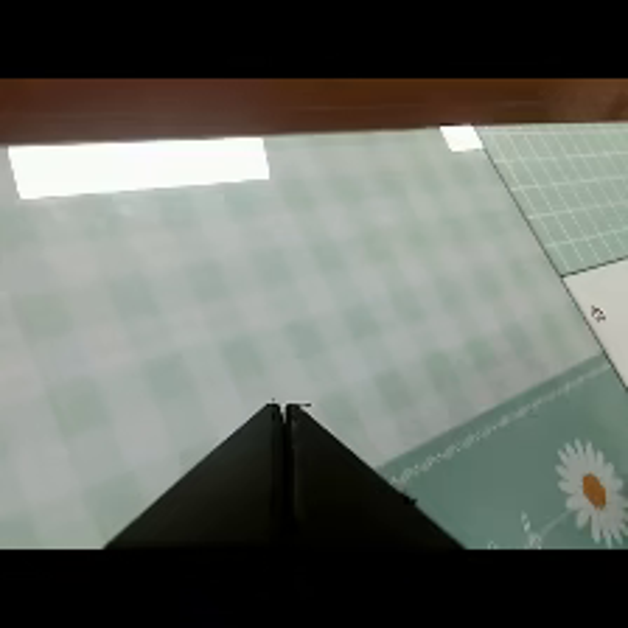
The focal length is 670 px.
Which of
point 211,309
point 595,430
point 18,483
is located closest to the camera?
point 18,483

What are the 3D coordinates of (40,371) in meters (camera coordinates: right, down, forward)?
(-0.189, 0.035, 0.505)

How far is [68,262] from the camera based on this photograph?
55.8cm

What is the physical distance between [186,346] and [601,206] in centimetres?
83.3

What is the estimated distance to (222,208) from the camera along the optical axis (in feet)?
2.21

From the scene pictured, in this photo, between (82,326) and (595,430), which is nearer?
(82,326)

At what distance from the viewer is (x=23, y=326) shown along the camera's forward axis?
514 mm

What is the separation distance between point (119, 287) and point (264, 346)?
142 mm

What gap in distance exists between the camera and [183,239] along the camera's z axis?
2.071 ft

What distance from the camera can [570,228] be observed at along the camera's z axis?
1.03 meters

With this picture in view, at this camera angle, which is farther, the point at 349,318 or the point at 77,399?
the point at 349,318

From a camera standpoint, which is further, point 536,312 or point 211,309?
point 536,312

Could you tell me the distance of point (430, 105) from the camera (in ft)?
3.20

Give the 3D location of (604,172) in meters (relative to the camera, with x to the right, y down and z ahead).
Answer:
(0.547, -0.268, 1.181)

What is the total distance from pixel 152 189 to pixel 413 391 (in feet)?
1.08

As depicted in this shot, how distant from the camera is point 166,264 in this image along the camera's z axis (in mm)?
609

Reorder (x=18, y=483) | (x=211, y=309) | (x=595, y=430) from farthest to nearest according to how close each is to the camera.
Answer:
(x=595, y=430) > (x=211, y=309) > (x=18, y=483)

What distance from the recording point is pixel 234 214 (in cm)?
67.8

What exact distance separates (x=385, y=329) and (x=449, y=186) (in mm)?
291

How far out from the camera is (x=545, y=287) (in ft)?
3.01

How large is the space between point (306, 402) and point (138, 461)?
0.17 m

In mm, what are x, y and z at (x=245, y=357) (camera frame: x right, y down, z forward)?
(-43, 29, 608)

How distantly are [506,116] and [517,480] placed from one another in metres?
0.63
